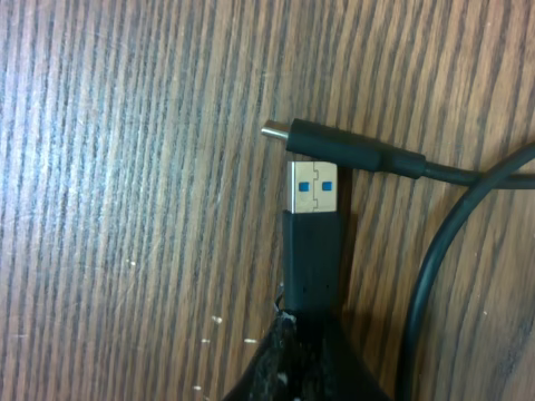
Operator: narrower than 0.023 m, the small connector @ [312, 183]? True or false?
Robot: true
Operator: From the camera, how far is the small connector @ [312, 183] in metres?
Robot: roughly 0.091 m
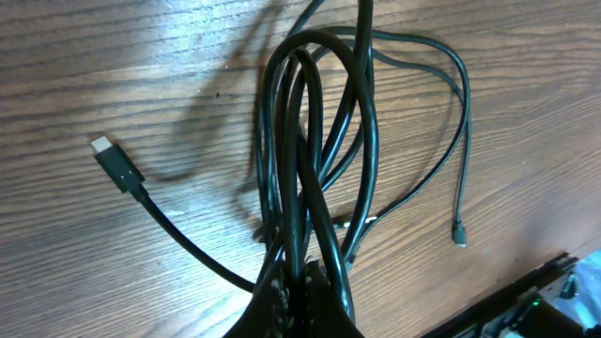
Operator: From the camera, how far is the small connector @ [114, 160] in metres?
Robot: roughly 0.154 m
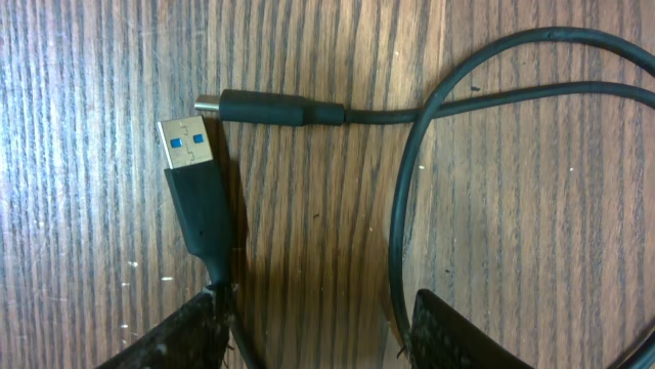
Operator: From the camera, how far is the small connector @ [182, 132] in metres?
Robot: roughly 0.093 m
